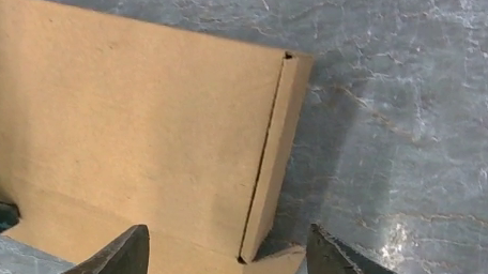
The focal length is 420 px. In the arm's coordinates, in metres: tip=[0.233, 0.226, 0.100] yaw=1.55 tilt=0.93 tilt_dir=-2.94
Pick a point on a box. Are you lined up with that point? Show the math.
Box: at (107, 123)
Going straight down, the gripper lands at: (247, 228)
Error right in the picture ≈ -0.064 m
Error up in the picture ≈ 0.048 m
Picture right, in the arm's axes = (cos(yaw), sin(yaw)) = (cos(1.55), sin(1.55)) = (0.021, 1.000)
Picture up, in the arm's axes = (-sin(yaw), cos(yaw)) = (-1.000, 0.021)
Move = error right × picture right + error up × picture up = -0.064 × (0.021, 1.000) + 0.048 × (-1.000, 0.021) = (-0.049, -0.063) m
New position = tip + move = (0.233, 0.226) + (-0.049, -0.063) = (0.184, 0.163) m
Length of the move = √((-0.049)² + (-0.063)²) = 0.080 m
Lined up (within 0.02 m)? 0.080 ≥ 0.02, so no
